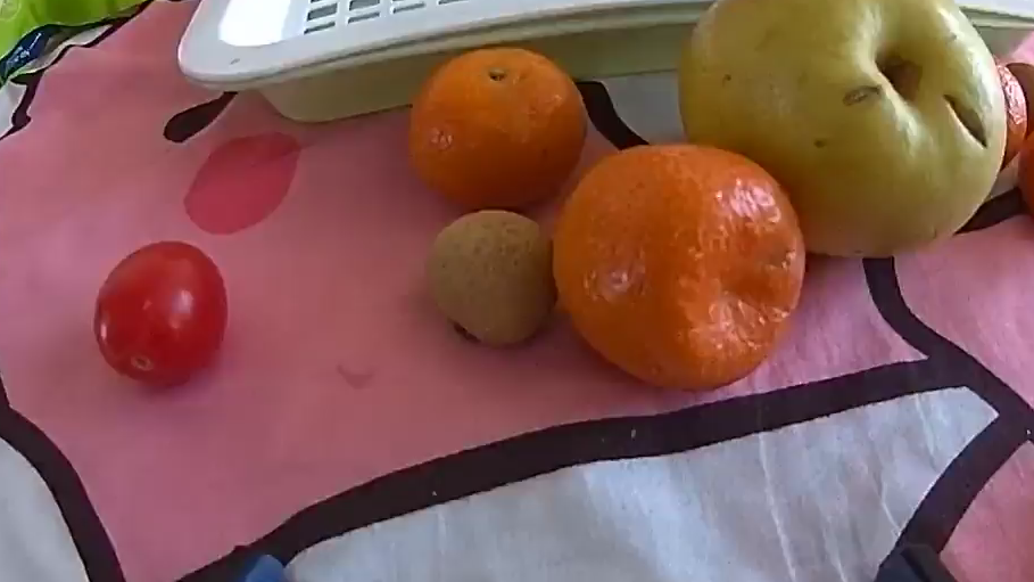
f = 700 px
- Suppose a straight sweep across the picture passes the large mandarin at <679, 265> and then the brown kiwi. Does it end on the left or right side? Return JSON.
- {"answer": "left"}
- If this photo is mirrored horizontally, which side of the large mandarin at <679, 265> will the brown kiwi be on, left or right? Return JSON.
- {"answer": "right"}
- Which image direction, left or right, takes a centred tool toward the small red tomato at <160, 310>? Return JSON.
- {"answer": "left"}
